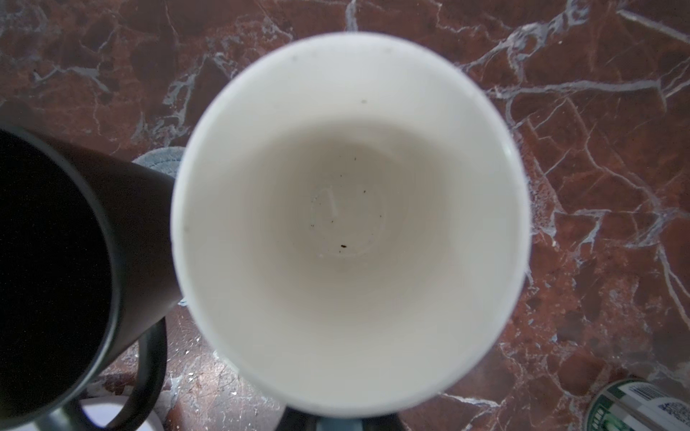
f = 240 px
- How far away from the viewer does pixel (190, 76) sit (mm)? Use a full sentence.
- From the viewpoint of this photo, pixel (190, 76) is 174 millimeters away.
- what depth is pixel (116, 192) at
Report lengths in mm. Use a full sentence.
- Seen from the camera, pixel (116, 192) lies at a depth of 81 millimeters.
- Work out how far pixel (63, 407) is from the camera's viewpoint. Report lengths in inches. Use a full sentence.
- From the viewpoint of this photo, pixel (63, 407) is 3.4 inches away.
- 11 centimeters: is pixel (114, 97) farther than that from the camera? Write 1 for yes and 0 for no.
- 1
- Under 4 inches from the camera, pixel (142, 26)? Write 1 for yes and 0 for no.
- 0
